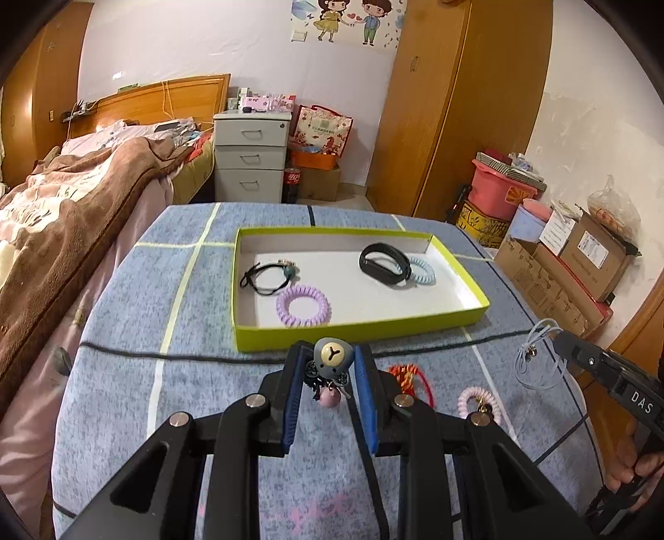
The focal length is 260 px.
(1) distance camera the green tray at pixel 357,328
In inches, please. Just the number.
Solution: 8.4
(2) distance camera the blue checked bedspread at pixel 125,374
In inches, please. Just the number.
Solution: 6.1
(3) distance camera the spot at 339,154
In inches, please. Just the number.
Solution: 59.5
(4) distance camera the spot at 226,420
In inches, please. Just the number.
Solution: 2.6
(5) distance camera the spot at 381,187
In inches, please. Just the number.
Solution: 59.8
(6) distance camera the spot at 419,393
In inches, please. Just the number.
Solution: 7.8
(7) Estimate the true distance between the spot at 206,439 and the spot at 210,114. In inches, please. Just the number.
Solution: 69.5
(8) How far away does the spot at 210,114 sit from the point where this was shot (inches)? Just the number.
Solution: 47.9
